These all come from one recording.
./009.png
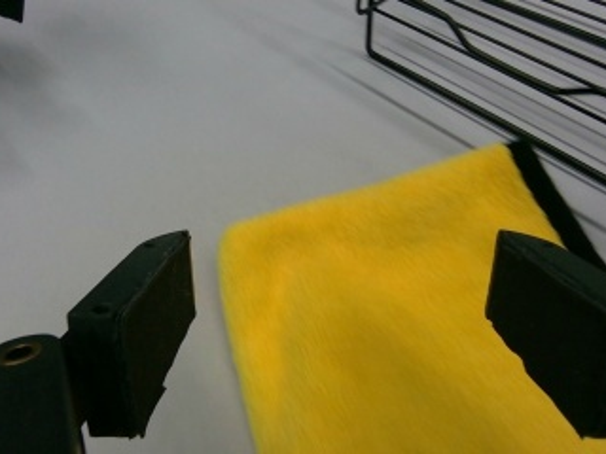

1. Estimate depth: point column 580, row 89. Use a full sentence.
The distance from the camera to point column 580, row 89 comes out to 24.5 cm.
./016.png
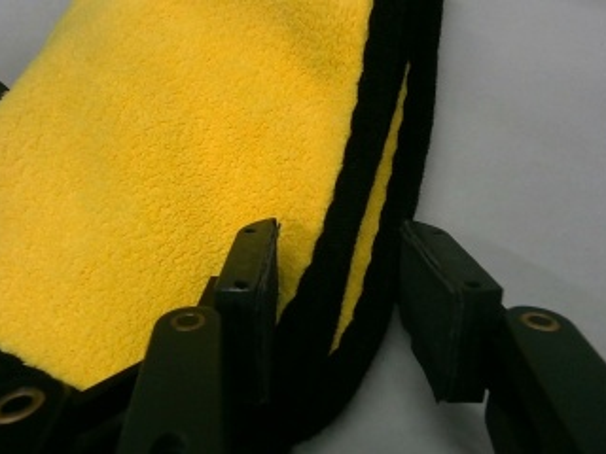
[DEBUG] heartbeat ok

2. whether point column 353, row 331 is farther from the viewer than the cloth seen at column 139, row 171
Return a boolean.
False
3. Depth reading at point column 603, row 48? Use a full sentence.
The camera is separated from point column 603, row 48 by 13.8 cm.
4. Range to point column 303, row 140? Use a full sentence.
The camera is separated from point column 303, row 140 by 11.6 cm.
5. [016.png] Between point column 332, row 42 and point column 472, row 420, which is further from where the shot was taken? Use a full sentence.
Between point column 472, row 420 and point column 332, row 42, the one lying at greater depth is point column 332, row 42.
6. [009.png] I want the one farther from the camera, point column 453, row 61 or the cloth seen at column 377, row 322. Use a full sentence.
Between point column 453, row 61 and the cloth seen at column 377, row 322, the greater distance from the camera belongs to point column 453, row 61.
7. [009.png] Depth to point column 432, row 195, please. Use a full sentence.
The z-distance from the camera to point column 432, row 195 is 20.3 cm.
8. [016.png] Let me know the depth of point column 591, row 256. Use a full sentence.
The range from the camera to point column 591, row 256 is 10.9 cm.
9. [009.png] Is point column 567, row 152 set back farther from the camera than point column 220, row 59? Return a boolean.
False
